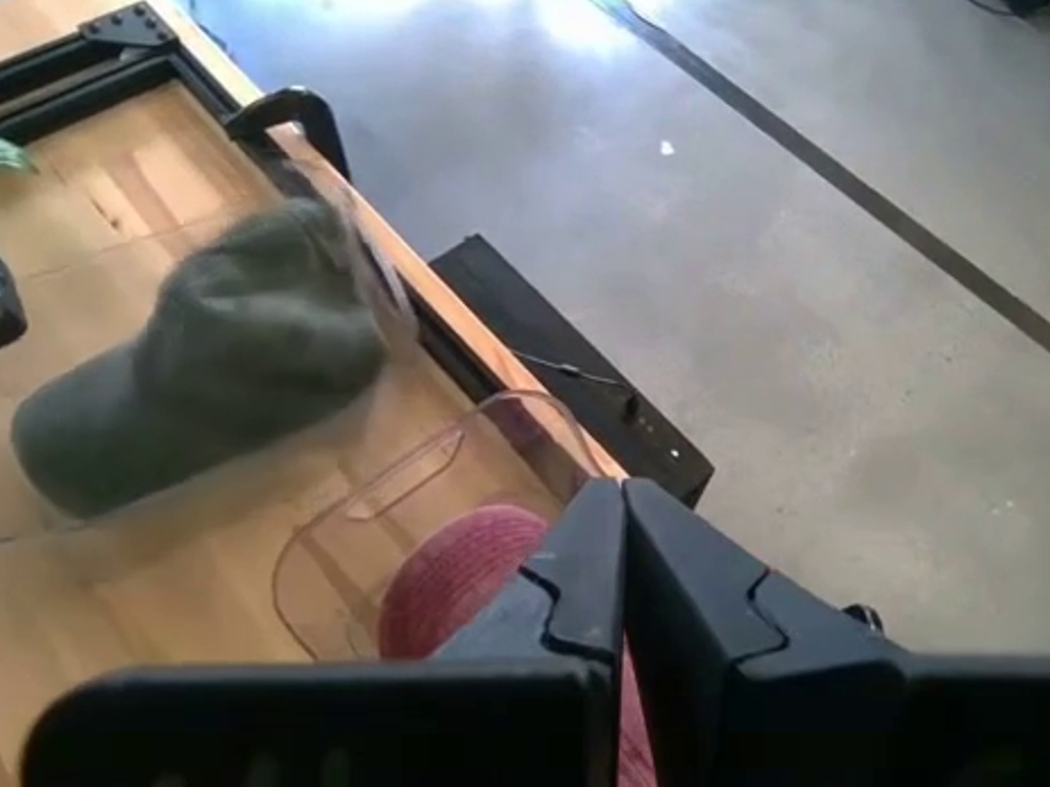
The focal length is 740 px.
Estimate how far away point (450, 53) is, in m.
1.945
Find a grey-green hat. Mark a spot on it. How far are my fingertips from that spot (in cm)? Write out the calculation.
Where the fingertips would meet: pixel (627, 509), depth ≈ 10.9 cm
Grey-green hat: pixel (207, 368), depth ≈ 39.3 cm
Forward = object depth - fingertip depth = 39.3 - 10.9 = 28.4 cm
Right of the fingertips ≈ -19.7 cm
Down from the fingertips ≈ -2.7 cm
Straight-line distance = sqrt(forward^2 + right^2 + down^2) = sqrt(28.4^2 + (-19.7)^2 + (-2.7)^2) = 34.7 cm
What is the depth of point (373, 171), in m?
1.726
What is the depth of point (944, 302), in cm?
165.1
